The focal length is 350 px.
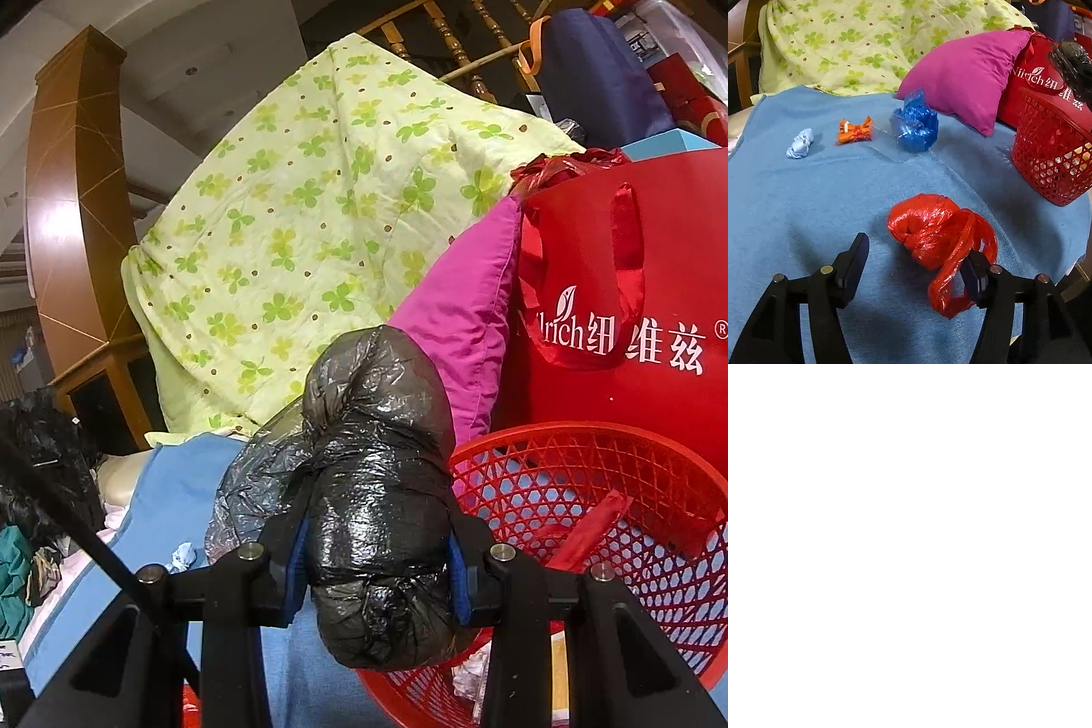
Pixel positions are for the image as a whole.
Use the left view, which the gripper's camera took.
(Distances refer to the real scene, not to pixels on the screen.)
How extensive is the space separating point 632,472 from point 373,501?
0.224 m

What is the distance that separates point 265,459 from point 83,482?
98.6cm

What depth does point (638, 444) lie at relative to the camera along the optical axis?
0.607ft

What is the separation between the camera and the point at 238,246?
1.056 m

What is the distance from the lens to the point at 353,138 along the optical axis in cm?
81.5

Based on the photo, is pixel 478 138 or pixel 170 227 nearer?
pixel 478 138

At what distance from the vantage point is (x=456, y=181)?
60.6 cm

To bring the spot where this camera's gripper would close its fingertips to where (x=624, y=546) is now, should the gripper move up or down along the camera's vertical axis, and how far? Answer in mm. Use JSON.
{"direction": "down", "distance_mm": 93}

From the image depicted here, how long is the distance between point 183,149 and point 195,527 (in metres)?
3.467

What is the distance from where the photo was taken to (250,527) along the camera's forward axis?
0.377 feet

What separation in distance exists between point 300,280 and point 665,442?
3.378ft

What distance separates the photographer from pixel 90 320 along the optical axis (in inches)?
35.90

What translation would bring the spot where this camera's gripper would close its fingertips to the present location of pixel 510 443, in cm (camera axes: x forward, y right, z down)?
(12.1, 11.0, 1.2)

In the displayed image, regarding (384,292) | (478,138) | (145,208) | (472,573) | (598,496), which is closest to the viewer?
(472,573)

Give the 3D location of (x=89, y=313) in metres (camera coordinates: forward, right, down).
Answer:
(0.907, -0.952, -0.202)

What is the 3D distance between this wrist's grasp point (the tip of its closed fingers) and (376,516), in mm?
39

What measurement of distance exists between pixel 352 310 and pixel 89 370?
951mm

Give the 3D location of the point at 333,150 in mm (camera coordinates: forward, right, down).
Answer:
(1000, -105, -725)

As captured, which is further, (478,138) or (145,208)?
(145,208)

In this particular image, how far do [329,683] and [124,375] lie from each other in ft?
3.703

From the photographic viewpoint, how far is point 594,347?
0.267 metres

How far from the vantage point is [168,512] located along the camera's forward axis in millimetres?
605

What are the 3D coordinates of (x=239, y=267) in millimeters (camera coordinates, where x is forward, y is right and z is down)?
(1061, -411, -326)

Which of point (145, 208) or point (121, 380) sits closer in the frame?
point (121, 380)

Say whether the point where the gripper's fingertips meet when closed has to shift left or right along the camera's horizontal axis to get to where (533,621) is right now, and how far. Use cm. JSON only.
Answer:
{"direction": "right", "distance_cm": 3.0}

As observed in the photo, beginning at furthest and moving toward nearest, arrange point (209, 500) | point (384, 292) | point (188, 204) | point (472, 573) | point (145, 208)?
1. point (145, 208)
2. point (188, 204)
3. point (384, 292)
4. point (209, 500)
5. point (472, 573)

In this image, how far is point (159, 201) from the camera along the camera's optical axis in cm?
331.4
